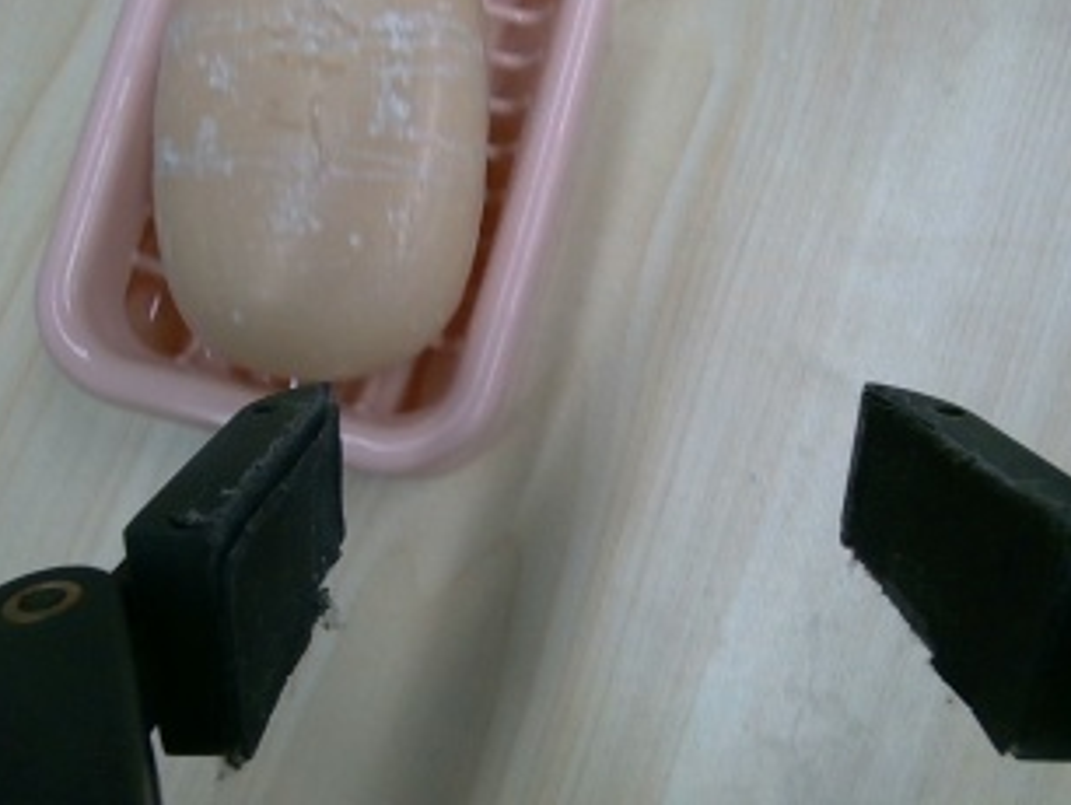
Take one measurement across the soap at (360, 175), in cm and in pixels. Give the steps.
True span ≈ 5.5 cm
Edges: (152, 175), (484, 175)
Span in the image = 484 - 152 = 332 px
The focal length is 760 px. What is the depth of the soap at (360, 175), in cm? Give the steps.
Depth = focal length * true span / span in the image = 760 * 5.5 / 332 = 12.6 cm
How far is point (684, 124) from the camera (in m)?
0.169
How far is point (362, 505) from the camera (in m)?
0.161
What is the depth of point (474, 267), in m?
0.139
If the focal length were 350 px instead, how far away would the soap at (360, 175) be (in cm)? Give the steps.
Depth = focal length * true span / span in the image = 350 * 5.5 / 332 = 5.8 cm
